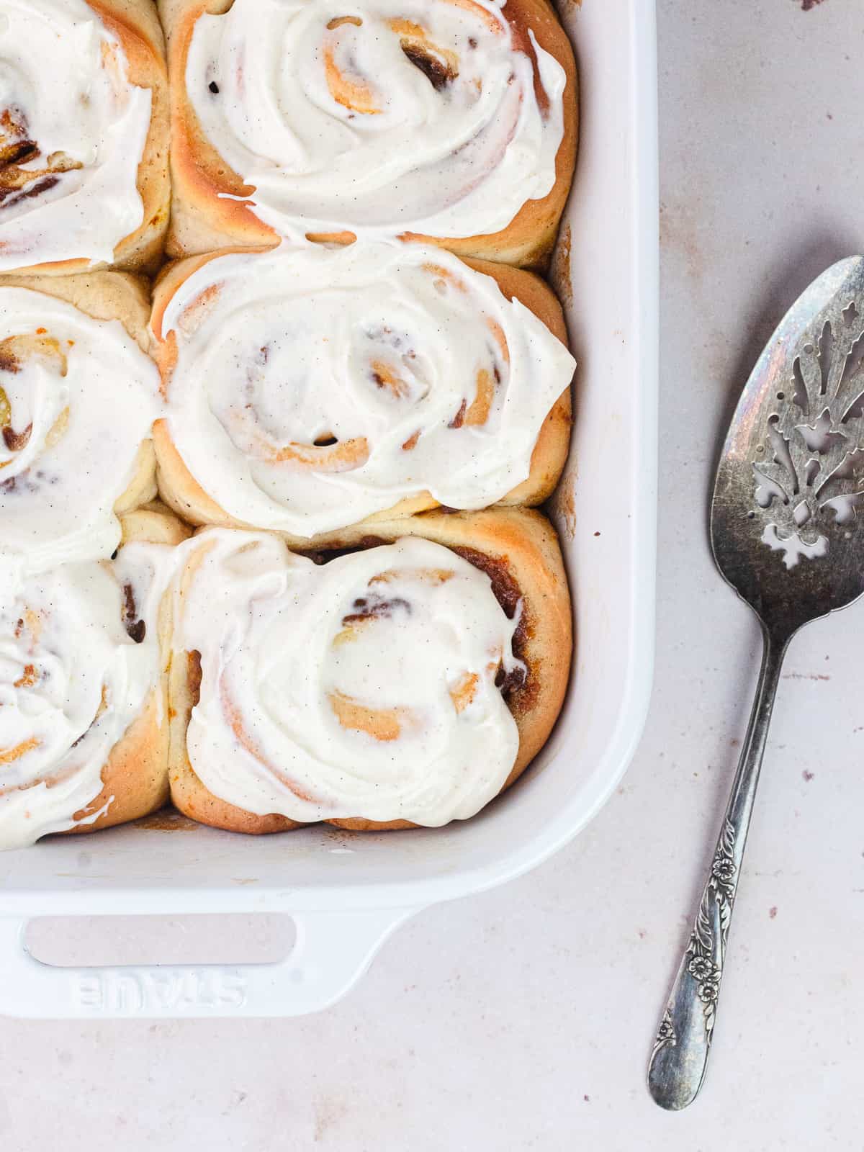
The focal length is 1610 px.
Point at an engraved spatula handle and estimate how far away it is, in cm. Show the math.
Pixel: (713, 919)
Opposite edges: (668, 1105), (779, 639)
Span in the image = √((779 − 668)² + (1105 − 639)²) = 479 px
True span ≈ 12.4 cm
Distance from the camera = focal length × true span ÷ span in the image = 1610 × 12.4 ÷ 479 = 41.7 cm
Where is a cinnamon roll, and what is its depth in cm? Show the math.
Pixel: (355, 386)
Opposite edges: (168, 389), (569, 379)
Span in the image = √((569 − 168)² + (389 − 379)²) = 401 px
True span ≈ 9.0 cm
Distance from the camera = focal length × true span ÷ span in the image = 1610 × 9.0 ÷ 401 = 36.1 cm
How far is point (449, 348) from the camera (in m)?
0.358
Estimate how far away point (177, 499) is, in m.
0.376
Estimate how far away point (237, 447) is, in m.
0.362
